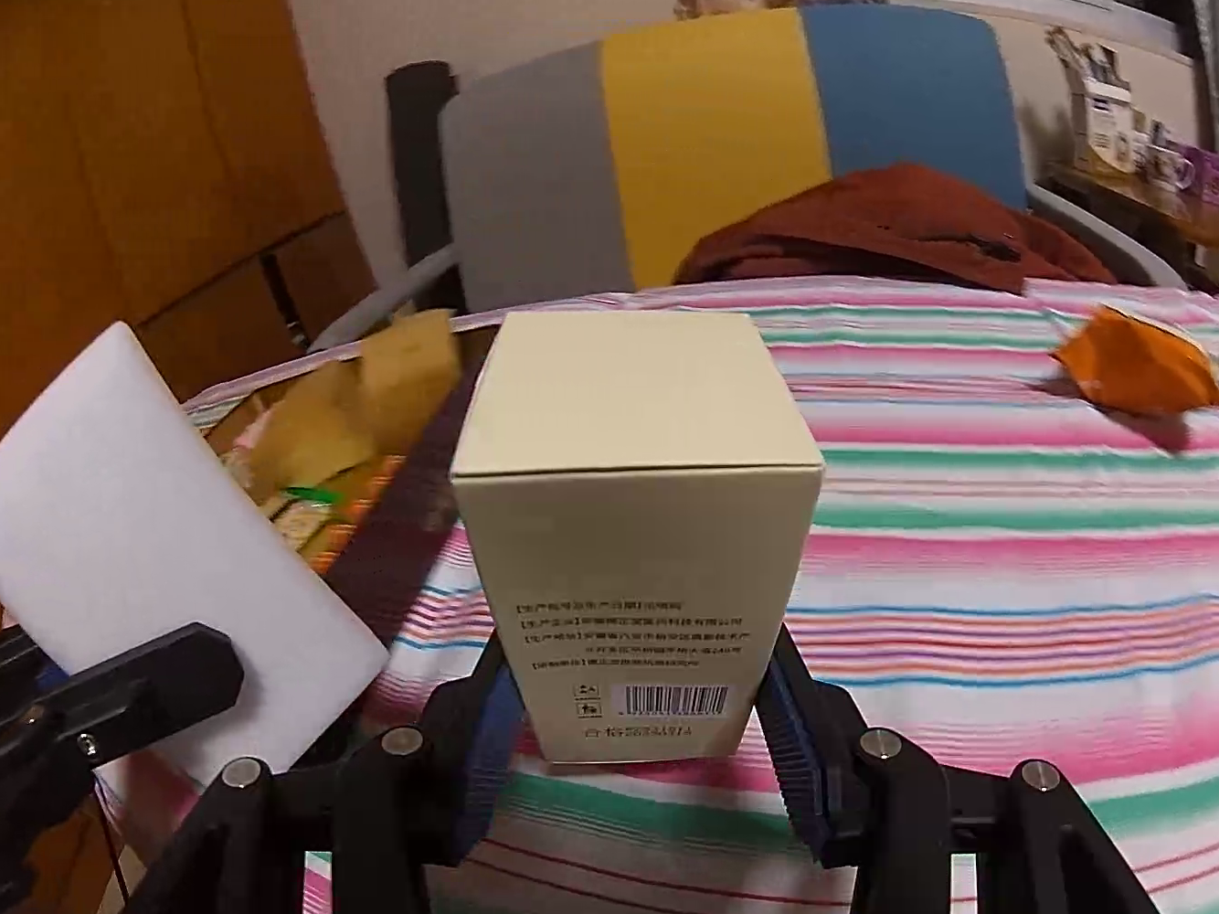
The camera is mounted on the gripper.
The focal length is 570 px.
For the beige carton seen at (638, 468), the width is 4.8 centimetres.
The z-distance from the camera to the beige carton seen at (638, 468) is 7.0 centimetres.
